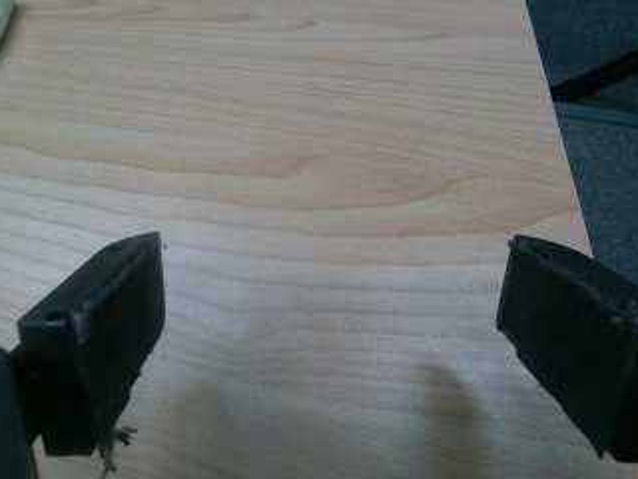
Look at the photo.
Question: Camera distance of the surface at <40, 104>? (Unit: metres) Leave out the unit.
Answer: 0.172

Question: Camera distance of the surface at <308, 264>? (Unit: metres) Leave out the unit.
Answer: 0.134

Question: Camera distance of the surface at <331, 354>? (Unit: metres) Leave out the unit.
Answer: 0.117

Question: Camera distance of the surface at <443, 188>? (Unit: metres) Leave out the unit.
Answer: 0.157

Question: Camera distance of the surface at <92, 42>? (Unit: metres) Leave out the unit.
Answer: 0.202

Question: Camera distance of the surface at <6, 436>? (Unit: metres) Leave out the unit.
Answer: 0.046

